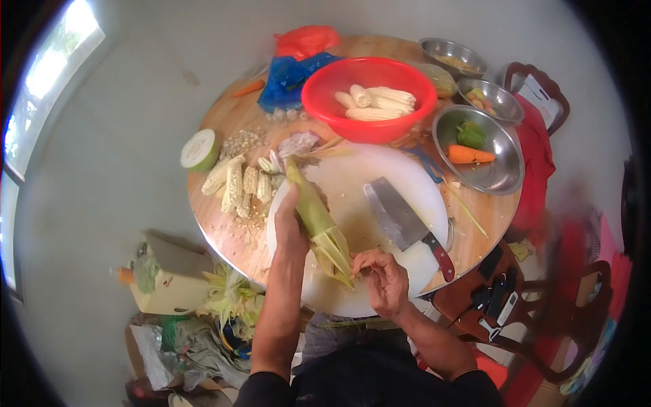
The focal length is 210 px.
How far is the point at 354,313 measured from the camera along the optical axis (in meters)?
0.375

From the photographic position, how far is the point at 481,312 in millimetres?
548

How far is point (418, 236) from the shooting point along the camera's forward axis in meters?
0.404

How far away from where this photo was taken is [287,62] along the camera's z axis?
0.656m

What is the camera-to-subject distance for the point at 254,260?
505 mm

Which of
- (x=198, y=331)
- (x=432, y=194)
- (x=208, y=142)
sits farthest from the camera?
(x=198, y=331)

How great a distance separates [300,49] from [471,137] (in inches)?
35.11

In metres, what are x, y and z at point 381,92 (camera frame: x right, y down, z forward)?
(0.191, -0.353, 0.548)

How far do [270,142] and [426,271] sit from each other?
57.3cm

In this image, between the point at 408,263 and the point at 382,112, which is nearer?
the point at 408,263

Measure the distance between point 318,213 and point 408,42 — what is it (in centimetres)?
98.1

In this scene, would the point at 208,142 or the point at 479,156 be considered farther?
the point at 208,142

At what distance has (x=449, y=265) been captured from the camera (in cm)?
35.4

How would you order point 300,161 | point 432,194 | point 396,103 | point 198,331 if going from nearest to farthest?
1. point 300,161
2. point 432,194
3. point 396,103
4. point 198,331

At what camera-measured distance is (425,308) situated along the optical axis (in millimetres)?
947

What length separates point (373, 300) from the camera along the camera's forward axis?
28.9 cm

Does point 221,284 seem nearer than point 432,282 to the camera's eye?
No

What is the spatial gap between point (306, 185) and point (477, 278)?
747 millimetres

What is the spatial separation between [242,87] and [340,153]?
645 millimetres

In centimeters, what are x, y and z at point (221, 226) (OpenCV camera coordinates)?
(-28.4, 5.5, 56.4)

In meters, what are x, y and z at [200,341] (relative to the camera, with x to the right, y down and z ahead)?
(-0.623, 0.704, 0.799)

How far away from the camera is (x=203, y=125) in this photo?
79.1cm

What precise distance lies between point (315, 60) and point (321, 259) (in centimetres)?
75.0
